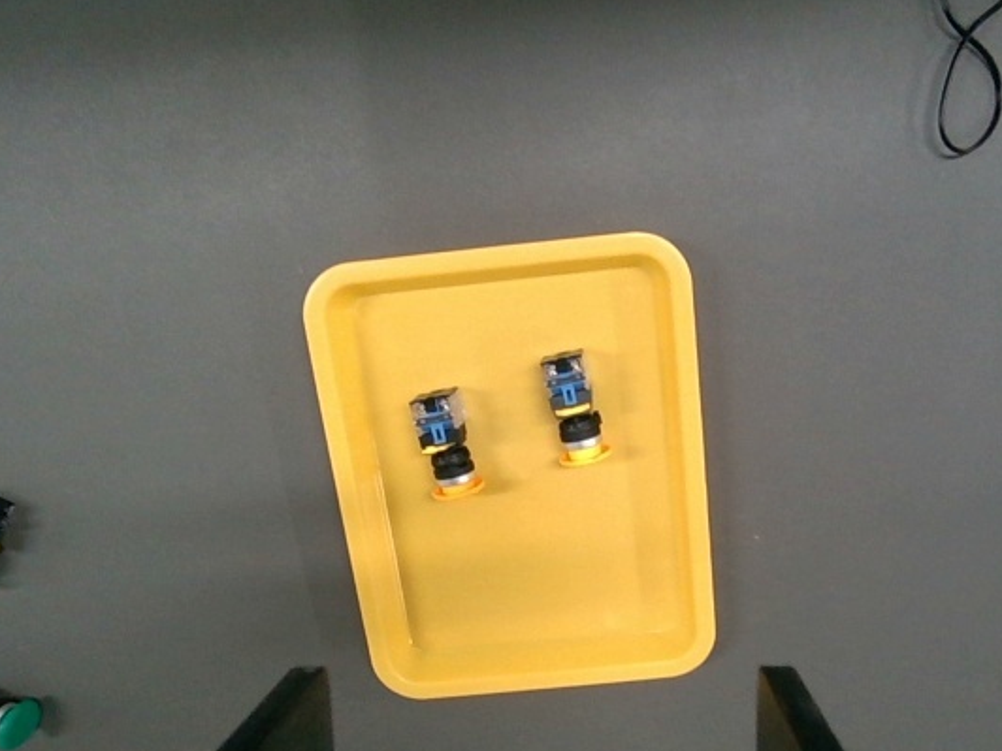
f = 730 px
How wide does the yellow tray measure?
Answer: It measures about 265 mm.
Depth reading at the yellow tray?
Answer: Maybe 576 mm.
